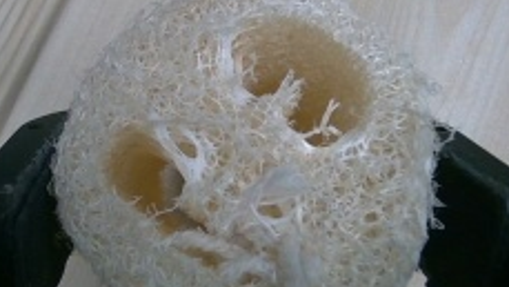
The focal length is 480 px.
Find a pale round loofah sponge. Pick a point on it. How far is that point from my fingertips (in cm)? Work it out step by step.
Where the fingertips would meet: pixel (230, 145), depth ≈ 11.4 cm
Pale round loofah sponge: pixel (245, 161), depth ≈ 7.0 cm
Forward = object depth − fingertip depth = 7.0 − 11.4 = -4.4 cm
Right of the fingertips ≈ -0.1 cm
Down from the fingertips ≈ -0.1 cm
Straight-line distance = √(forward² + right² + down²) = √((-4.4)² + (-0.1)² + (-0.1)²) = 4.4 cm
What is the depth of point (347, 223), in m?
0.068
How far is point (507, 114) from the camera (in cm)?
17.5
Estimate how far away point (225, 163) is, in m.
0.070
